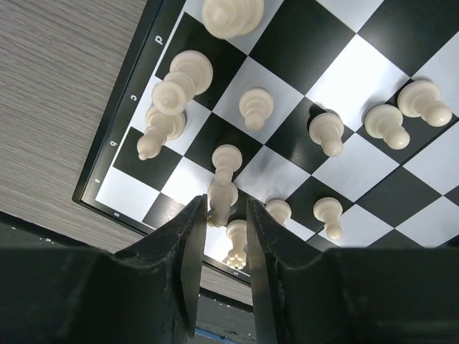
### How far past the fingertips, in the pointing direction, is the board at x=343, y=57? A rough figure will do. Use a full sentence.
For the fingertips to be even with the board, the arm must advance 3 centimeters.

### Relative to where the hand is now, is the board left or right? Use a full sentence.
To center on the board, the arm must translate right.

### Compute the distance between the fingertips and the white pawn at x=418, y=100. A rough figure will do. Use a full sentence.
The straight-line distance between the gripper tips and the white pawn at x=418, y=100 is 10 centimeters.

